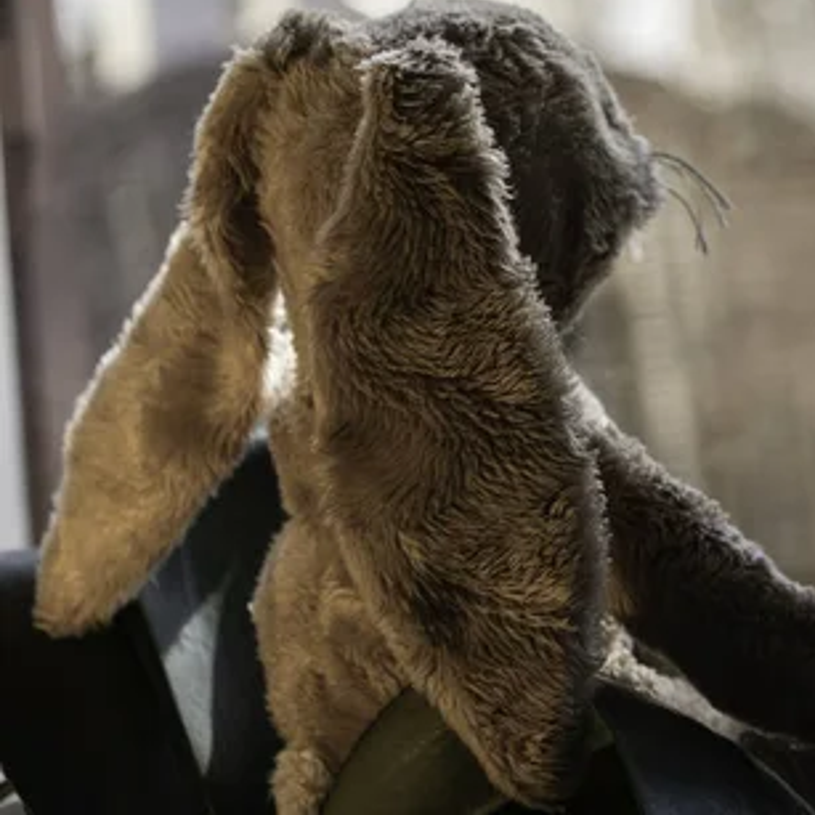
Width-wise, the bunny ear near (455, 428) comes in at 0.051 m.
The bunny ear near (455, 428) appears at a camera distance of 0.647 m.
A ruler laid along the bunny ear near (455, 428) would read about 0.157 m.
